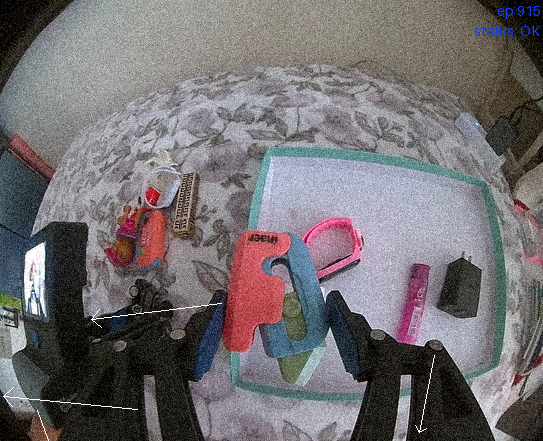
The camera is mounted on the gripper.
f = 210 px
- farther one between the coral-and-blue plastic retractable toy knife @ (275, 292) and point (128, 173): point (128, 173)
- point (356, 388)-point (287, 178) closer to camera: point (356, 388)
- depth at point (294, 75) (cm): 30.7
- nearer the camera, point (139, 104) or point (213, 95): point (213, 95)
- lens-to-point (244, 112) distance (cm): 27.6
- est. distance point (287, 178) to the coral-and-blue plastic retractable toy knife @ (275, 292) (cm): 15.5
